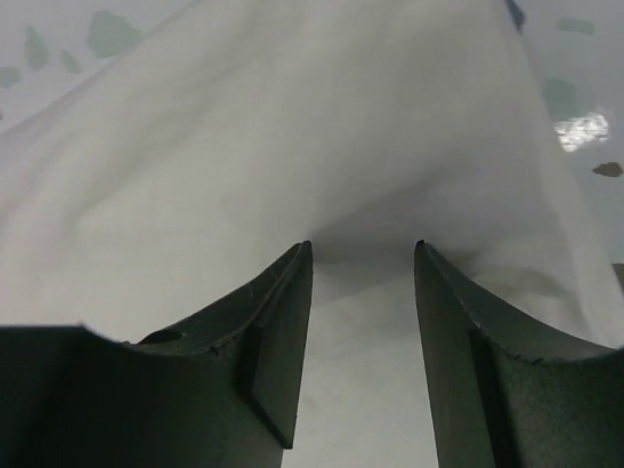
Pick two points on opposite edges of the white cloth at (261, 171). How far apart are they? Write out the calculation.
Physical span ≈ 18.7 cm
Opposite edges: (167, 23), (431, 437)
Span in the image = √((431 − 167)² + (437 − 23)²) = 491 px
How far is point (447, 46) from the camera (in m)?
0.135
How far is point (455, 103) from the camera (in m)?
0.140
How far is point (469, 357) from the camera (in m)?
0.072
